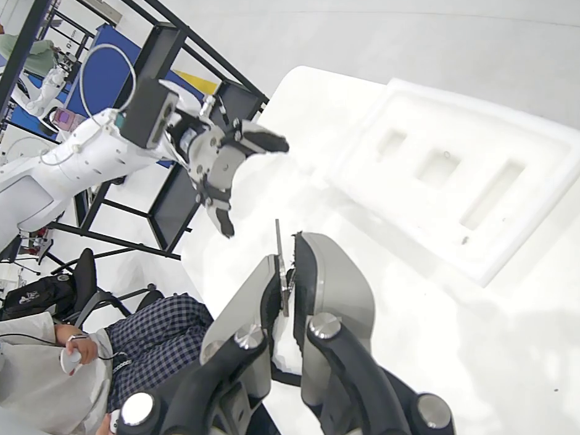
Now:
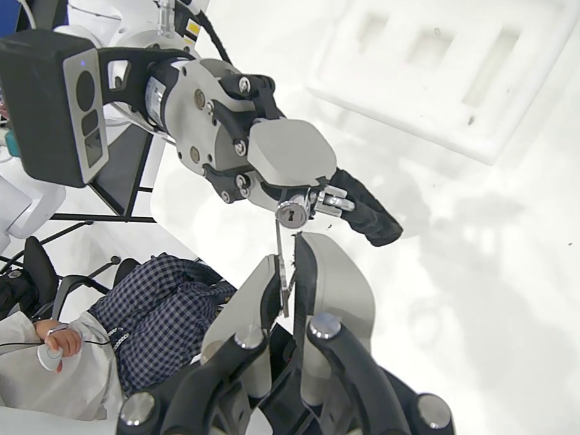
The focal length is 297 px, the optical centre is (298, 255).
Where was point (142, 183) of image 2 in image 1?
[188, 225]
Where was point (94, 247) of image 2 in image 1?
[138, 272]
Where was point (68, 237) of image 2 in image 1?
[118, 257]
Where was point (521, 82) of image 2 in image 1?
[518, 214]
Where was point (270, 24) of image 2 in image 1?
[314, 123]
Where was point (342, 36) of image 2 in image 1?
[365, 144]
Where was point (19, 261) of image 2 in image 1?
[71, 267]
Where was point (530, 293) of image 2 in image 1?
[505, 434]
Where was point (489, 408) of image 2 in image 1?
out of view
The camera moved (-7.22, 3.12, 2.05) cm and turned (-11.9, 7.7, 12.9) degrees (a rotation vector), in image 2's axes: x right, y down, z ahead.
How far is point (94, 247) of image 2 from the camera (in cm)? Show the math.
Match in image 1: (138, 272)
Lens distortion: small
With the camera's turn undone = (138, 272) rotated by (11.9, -7.7, -12.9) degrees = (85, 252)
Shift in x = 85 - 94 = -9 px, too small to triangulate
Depth ≈ 201.9 cm
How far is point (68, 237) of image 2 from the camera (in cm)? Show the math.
Match in image 1: (118, 257)
Lens distortion: too large to triangulate
Depth ≈ 220.9 cm
